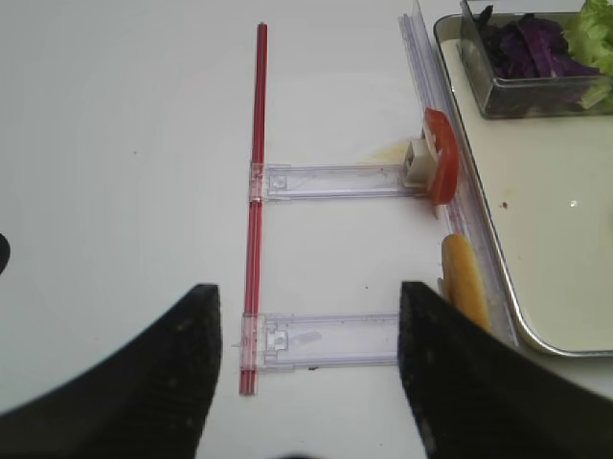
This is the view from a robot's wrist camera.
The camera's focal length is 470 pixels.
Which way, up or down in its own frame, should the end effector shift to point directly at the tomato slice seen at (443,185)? Down.
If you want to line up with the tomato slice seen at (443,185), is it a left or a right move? right
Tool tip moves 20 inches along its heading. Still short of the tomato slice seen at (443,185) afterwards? Nope.
